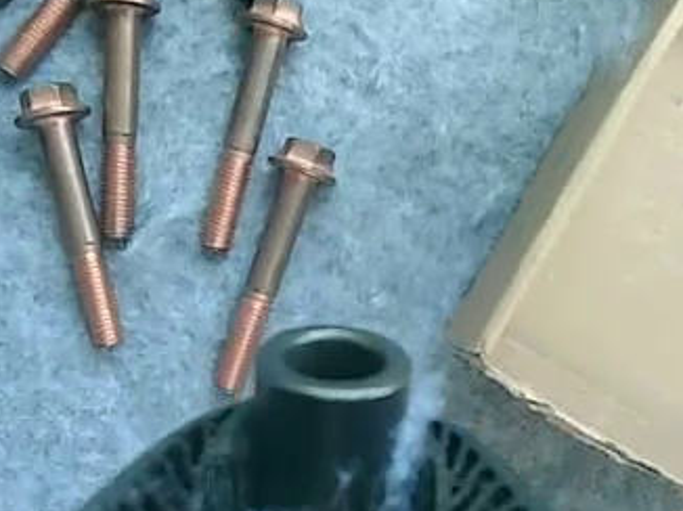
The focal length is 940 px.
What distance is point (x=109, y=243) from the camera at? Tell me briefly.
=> Around 27.5 cm.
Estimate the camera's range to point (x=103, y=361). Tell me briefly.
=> Approximately 27.4 cm.
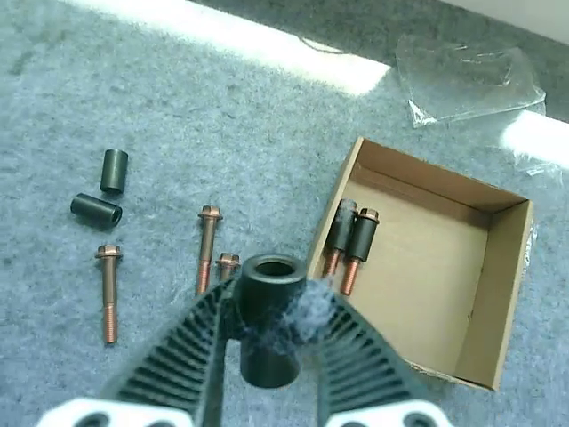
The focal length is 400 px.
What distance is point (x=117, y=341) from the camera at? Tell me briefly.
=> Around 30.9 cm.
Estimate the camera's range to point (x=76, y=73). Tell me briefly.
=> Approximately 36.2 cm.
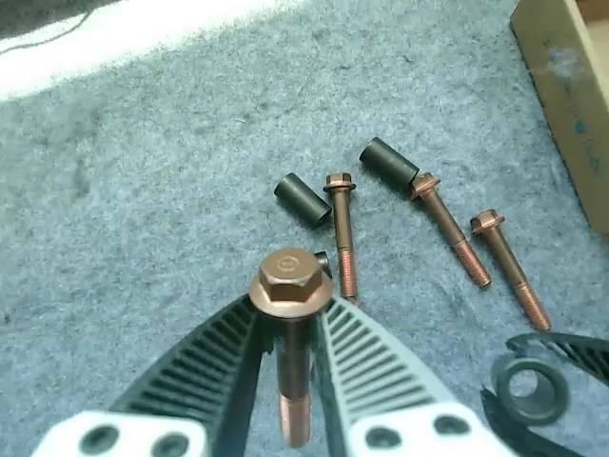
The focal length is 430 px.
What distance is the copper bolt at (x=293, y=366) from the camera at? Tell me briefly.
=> Around 11.8 cm.
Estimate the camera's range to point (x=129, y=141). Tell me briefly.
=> Approximately 29.0 cm.
